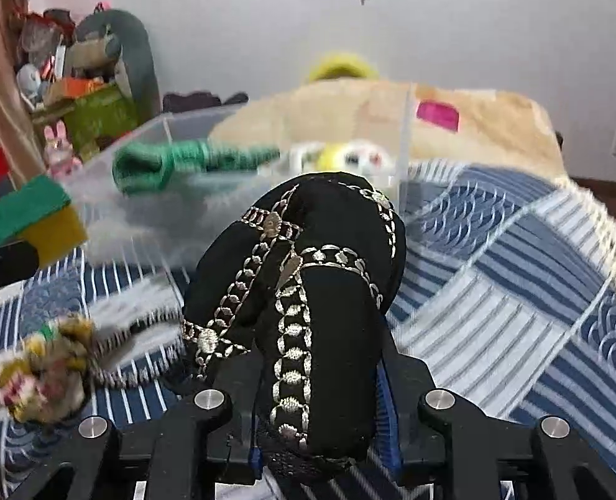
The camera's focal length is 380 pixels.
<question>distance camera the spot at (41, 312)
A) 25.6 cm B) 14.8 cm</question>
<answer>A</answer>
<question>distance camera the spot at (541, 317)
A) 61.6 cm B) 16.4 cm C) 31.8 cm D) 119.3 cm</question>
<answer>B</answer>
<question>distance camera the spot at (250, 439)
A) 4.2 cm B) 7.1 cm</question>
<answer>B</answer>
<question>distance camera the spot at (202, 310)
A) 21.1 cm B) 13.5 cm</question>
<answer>B</answer>
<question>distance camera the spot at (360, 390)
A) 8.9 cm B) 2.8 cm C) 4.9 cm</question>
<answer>A</answer>
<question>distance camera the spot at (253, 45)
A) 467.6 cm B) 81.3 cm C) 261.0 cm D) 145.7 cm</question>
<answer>D</answer>
